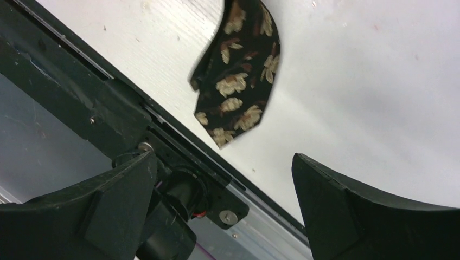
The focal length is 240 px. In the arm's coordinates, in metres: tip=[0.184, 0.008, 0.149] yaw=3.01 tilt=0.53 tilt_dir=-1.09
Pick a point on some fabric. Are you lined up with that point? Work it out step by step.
Fabric: pixel (253, 43)
Spot straight below the gripper: (263, 97)
Gap right in the image ~ -0.009 m
Gap up in the image ~ 0.059 m
Image right, in the arm's axes = (cos(yaw), sin(yaw)) = (cos(3.01), sin(3.01)) = (-0.991, 0.131)
Image up, in the arm's axes = (-sin(yaw), cos(yaw)) = (-0.131, -0.991)
Move = gap right * image right + gap up * image up = -0.009 * (-0.991, 0.131) + 0.059 * (-0.131, -0.991) = (0.001, -0.060) m
Target = tip + move = (0.184, 0.008) + (0.001, -0.060) = (0.185, -0.052) m
Distance to move = sqrt(0.001**2 + (-0.060)**2) = 0.060 m
Lined up (within 0.02 m)? 0.060 >= 0.02, so no
